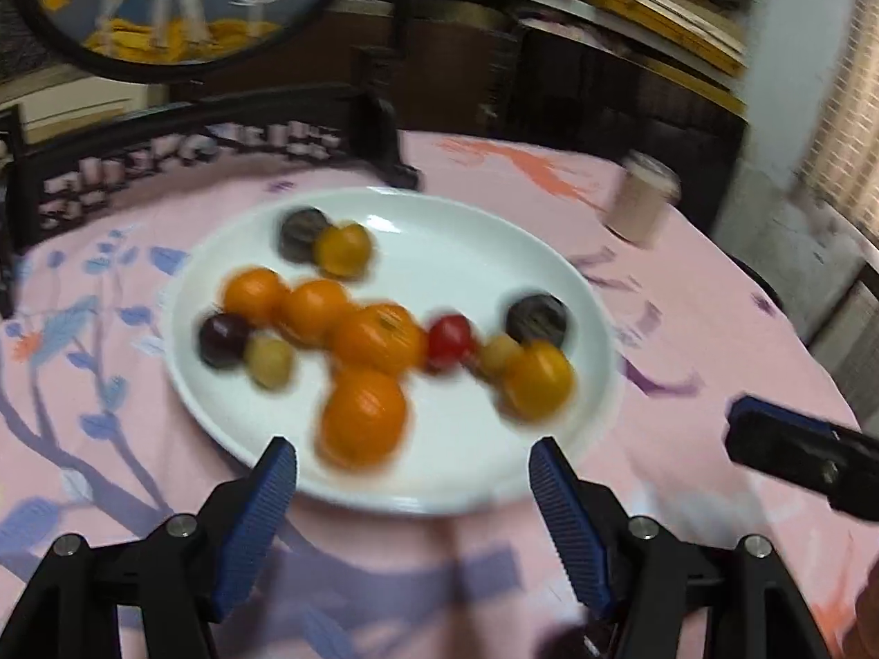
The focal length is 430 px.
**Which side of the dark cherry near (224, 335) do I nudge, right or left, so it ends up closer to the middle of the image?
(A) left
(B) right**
A

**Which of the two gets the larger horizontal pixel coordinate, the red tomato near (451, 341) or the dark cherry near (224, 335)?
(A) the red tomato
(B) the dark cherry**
A

